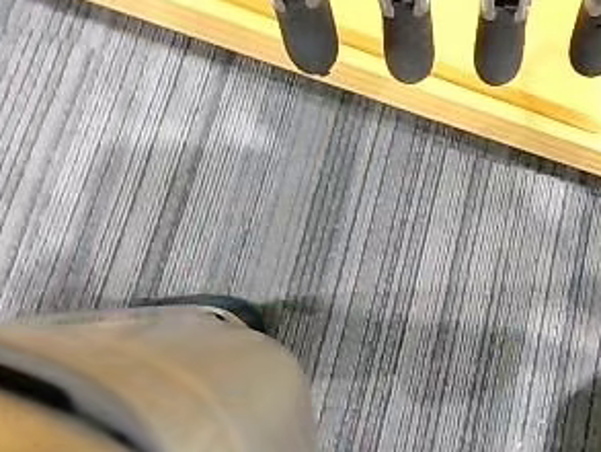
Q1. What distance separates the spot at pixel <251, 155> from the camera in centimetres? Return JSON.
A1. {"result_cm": 52.0}

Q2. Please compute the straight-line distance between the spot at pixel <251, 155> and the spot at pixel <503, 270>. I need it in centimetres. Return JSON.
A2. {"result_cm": 23.1}

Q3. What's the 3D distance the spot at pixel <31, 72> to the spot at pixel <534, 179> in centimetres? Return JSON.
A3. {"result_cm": 41.2}

